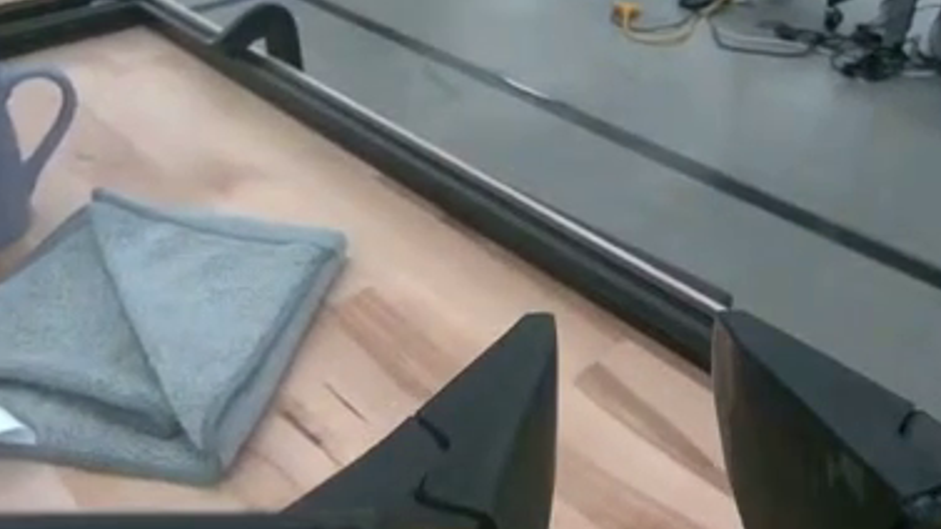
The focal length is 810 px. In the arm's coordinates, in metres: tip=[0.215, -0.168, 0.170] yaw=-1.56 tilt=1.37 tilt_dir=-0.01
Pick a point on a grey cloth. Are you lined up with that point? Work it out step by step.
Grey cloth: pixel (123, 345)
Where the gripper would land if lowered vertically: below the picture
Offset right in the picture ≈ -0.190 m
Offset up in the picture ≈ 0.186 m
Picture right, in the arm's axes = (cos(yaw), sin(yaw)) = (cos(-1.56), sin(-1.56)) = (0.011, -1.000)
Picture up, in the arm's axes = (-sin(yaw), cos(yaw)) = (1.000, 0.011)
Move = offset right · picture right + offset up · picture up = -0.190 · (0.011, -1.000) + 0.186 · (1.000, 0.011) = (0.184, 0.192) m
Target = tip + move = (0.215, -0.168) + (0.184, 0.192) = (0.399, 0.024) m
Length of the move = √(0.184² + 0.192²) = 0.266 m
Lined up (within 0.02 m)? 0.266 ≥ 0.02, so no
